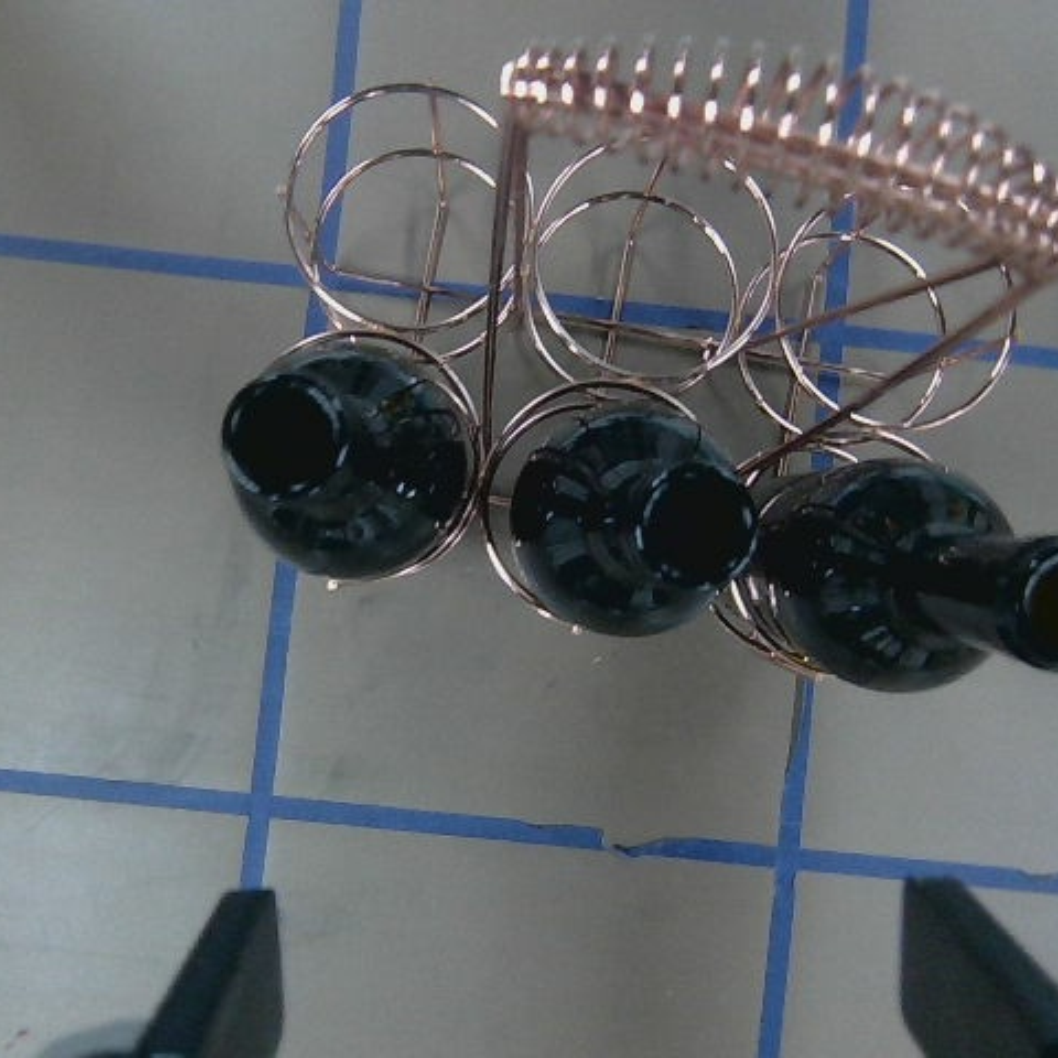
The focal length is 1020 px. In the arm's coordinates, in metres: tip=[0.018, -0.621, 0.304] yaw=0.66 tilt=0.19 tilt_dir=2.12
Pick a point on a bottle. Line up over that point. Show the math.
Bottle: at (902, 574)
Where the gripper would land: (524, 726)
Offset right in the picture: about 0.096 m
Offset up in the picture: about 0.056 m
Picture right, in the arm's axes = (cos(yaw), sin(yaw)) = (cos(0.66), sin(0.66)) = (0.790, 0.613)
Picture up, in the arm's axes = (-sin(yaw), cos(yaw)) = (-0.613, 0.790)
Move = offset right * picture right + offset up * picture up = 0.096 * (0.790, 0.613) + 0.056 * (-0.613, 0.790) = (0.042, 0.103) m
Goal = tip + move = (0.018, -0.621) + (0.042, 0.103) = (0.060, -0.518) m
Length of the move = sqrt(0.042^2 + 0.103^2) = 0.111 m
Lined up to begin with (within 0.02 m)? 0.111 >= 0.02, so no
